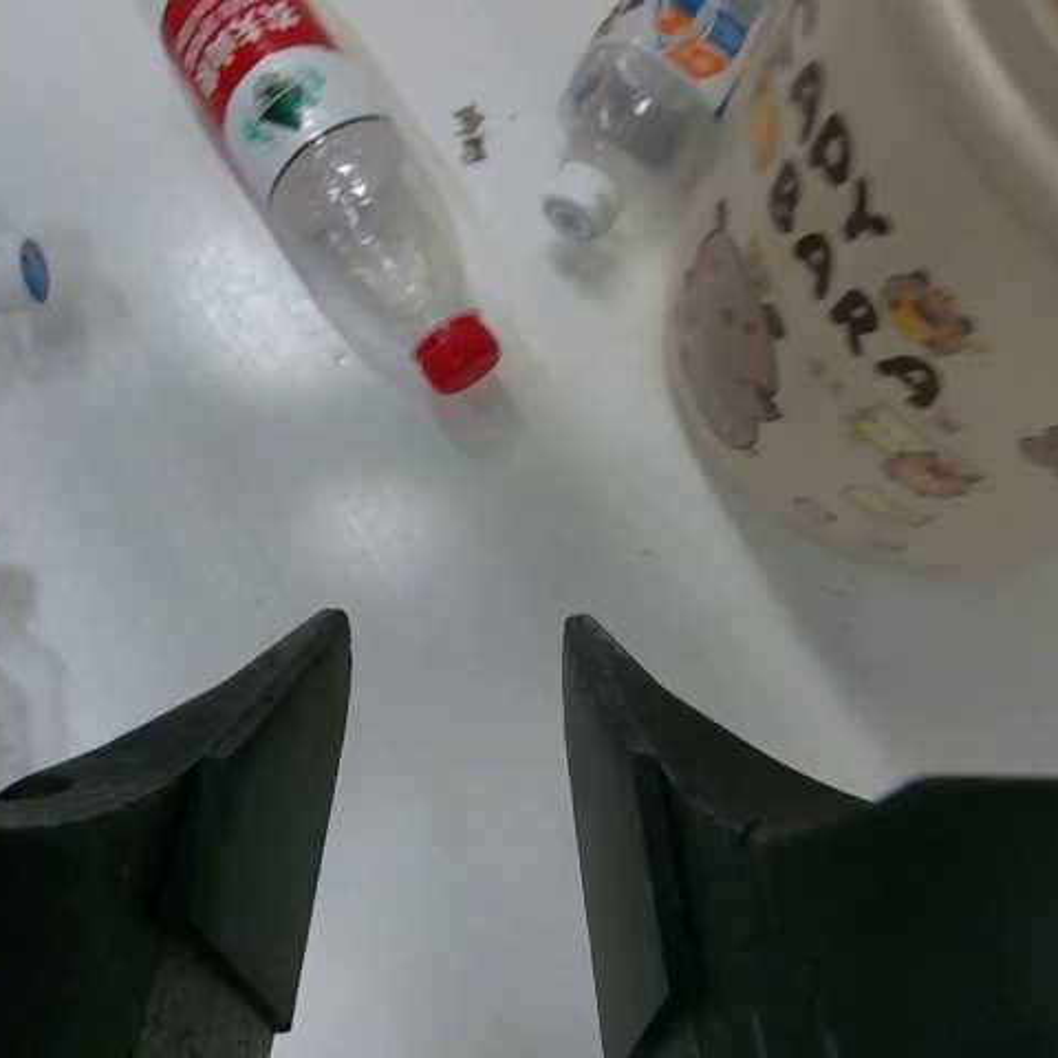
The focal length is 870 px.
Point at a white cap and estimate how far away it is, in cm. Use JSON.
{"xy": [583, 199], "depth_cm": 34.3}
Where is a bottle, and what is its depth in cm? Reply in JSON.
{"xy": [318, 153], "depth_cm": 32.7}
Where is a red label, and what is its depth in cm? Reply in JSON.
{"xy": [214, 38], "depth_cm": 33.3}
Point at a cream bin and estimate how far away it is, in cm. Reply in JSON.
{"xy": [920, 325], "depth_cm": 19.3}
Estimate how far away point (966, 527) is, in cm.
26.4
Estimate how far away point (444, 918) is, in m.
0.333
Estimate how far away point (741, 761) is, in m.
0.085
